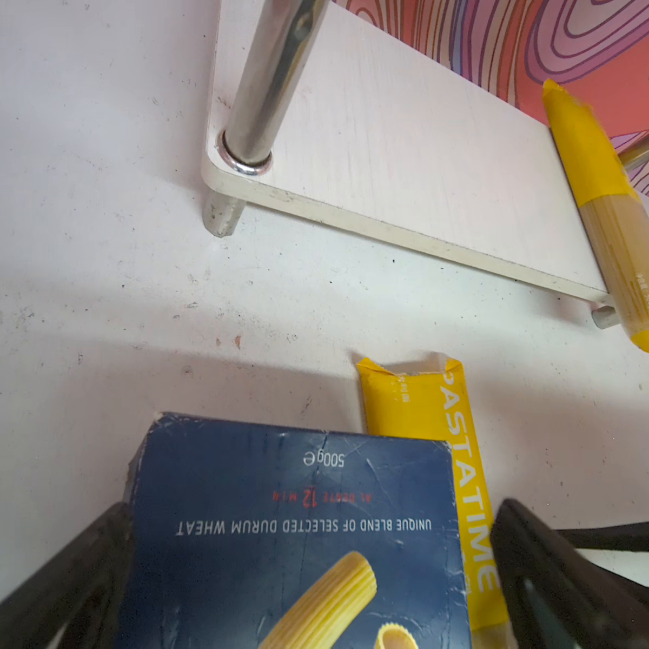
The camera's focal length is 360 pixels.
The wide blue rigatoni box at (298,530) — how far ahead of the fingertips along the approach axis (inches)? Roughly 1.1 inches ahead of the tips.
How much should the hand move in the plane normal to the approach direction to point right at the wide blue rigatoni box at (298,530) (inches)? It's 0.1 inches left and 1.6 inches down.
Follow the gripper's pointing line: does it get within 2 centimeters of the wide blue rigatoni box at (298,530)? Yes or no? no
